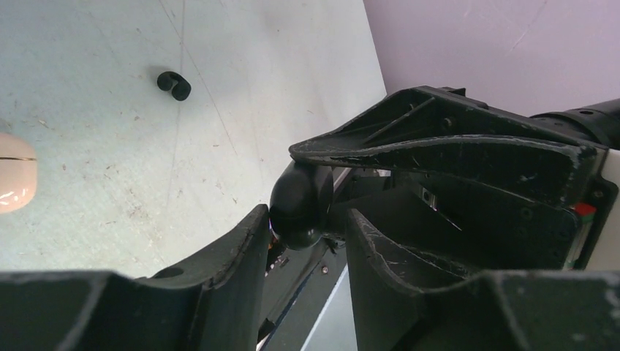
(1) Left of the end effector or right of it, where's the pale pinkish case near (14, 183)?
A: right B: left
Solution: B
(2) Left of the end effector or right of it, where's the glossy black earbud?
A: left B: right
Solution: A
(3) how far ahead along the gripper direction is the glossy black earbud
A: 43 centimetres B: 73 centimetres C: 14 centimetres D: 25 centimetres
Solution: C
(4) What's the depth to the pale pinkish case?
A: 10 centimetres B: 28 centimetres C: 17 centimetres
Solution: C
